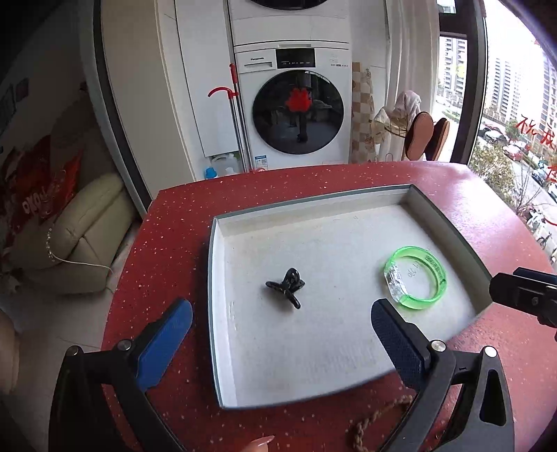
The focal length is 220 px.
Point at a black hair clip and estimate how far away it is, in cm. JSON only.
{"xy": [286, 286], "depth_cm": 20.0}
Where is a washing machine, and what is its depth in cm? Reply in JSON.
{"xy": [295, 104], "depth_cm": 96.0}
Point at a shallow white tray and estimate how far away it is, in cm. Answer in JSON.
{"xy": [222, 348], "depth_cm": 16.0}
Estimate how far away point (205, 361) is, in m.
0.169
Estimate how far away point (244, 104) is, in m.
0.939
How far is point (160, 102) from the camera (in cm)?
62.5
